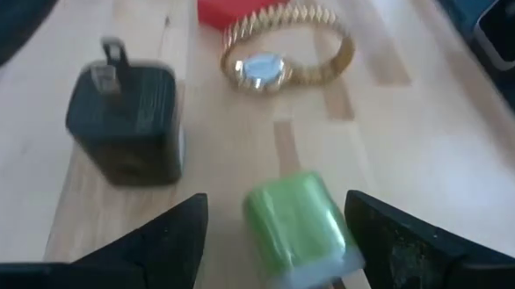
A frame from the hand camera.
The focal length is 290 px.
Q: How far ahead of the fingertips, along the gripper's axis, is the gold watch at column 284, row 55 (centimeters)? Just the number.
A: 8.1
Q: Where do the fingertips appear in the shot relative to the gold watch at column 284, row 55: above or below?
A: Below
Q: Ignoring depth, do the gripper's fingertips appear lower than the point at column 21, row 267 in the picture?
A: No
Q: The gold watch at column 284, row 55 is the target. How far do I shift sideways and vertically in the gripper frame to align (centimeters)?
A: right 0.7, up 5.4
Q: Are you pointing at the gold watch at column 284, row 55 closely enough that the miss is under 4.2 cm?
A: No
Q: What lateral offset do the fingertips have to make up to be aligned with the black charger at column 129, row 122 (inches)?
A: left 1.9
